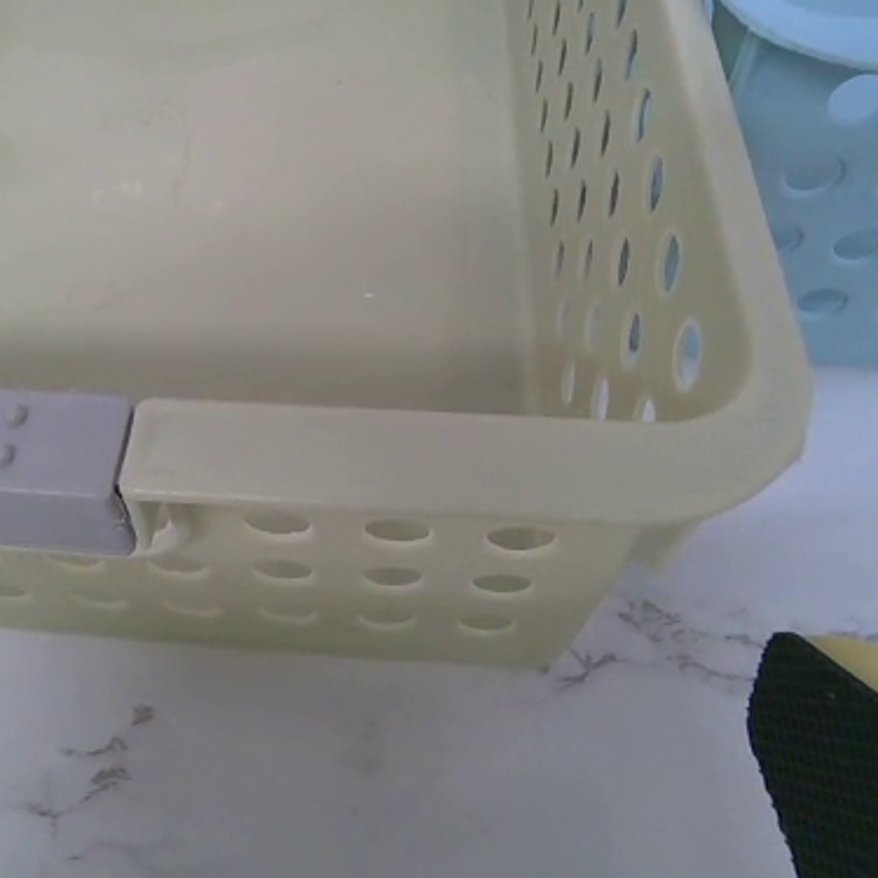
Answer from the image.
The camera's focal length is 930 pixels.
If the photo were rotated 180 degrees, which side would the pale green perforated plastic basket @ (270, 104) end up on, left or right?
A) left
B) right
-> B)
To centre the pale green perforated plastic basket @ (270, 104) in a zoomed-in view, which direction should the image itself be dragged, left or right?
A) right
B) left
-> A)
